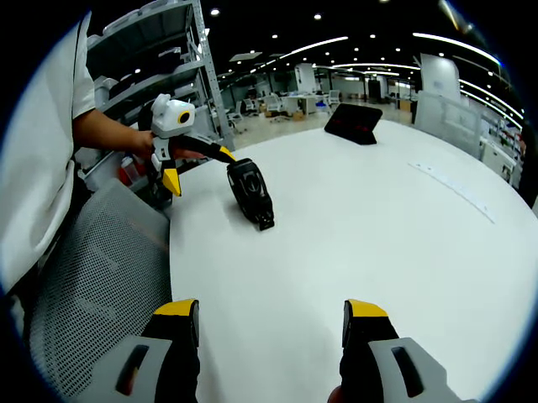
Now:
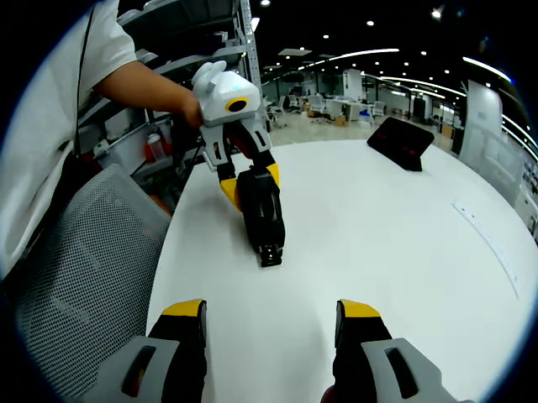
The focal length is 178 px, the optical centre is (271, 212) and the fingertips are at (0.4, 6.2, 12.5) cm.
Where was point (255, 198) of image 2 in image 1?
[246, 178]
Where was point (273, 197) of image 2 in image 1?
[258, 176]
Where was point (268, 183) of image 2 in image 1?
[252, 167]
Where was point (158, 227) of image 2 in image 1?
[160, 229]
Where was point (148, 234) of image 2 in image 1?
[153, 236]
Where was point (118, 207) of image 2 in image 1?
[123, 214]
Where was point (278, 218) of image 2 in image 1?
[264, 192]
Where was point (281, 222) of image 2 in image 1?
[267, 195]
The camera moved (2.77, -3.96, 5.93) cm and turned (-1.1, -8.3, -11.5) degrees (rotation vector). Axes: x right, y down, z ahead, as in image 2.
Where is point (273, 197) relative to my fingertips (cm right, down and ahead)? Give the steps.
Same point in image 1: (258, 176)
Lens distortion: small
Without the rotation = (258, 176) rotated by (1.1, 8.3, 11.5) degrees = (292, 173)
Disparity in y = 173 − 197 = -24 px
Pixels from centre = 173 − 212 = -39 px
Depth = (focal length × move down − pixels from centre × move ahead) ÷ disparity = (178 × (-3.96) − (-39) × 5.93) ÷ (-24) = (-704.88 − (-231.27)) ÷ (-24) = -473.61 ÷ (-24) = 19.7 cm
Right of the camera = (x − centre x) × depth ÷ focal length = (273 − 271) × 19.7 ÷ 178 = 0.2 cm
Down from the camera = (y − centre y) × depth ÷ focal length = (197 − 212) × 19.7 ÷ 178 = -1.7 cm
From the fingertips = (right, down, depth) − fingertips = (0.2, -1.7, 19.7) − (0.4, 6.2, 12.5) = (-0.2, -7.9, 7.2) cm
If I closed now, would that point be between the fingertips? no
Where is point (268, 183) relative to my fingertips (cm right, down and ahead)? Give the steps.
Same point in image 1: (252, 167)
Lens distortion: small
Without the rotation = (252, 167) rotated by (1.1, 8.3, 11.5) degrees = (287, 163)
Disparity in y = 163 − 183 = -20 px
Pixels from centre = 163 − 212 = -49 px
Depth = (focal length × move down − pixels from centre × move ahead) ÷ disparity = (178 × (-3.96) − (-49) × 5.93) ÷ (-20) = (-704.88 − (-290.57)) ÷ (-20) = -414.31 ÷ (-20) = 20.7 cm
Right of the camera = (x − centre x) × depth ÷ focal length = (268 − 271) × 20.7 ÷ 178 = -0.3 cm
Down from the camera = (y − centre y) × depth ÷ focal length = (183 − 212) × 20.7 ÷ 178 = -3.4 cm
From the fingertips = (right, down, depth) − fingertips = (-0.3, -3.4, 20.7) − (0.4, 6.2, 12.5) = (-0.7, -9.6, 8.2) cm
If I closed now, would that point be between the fingertips? no
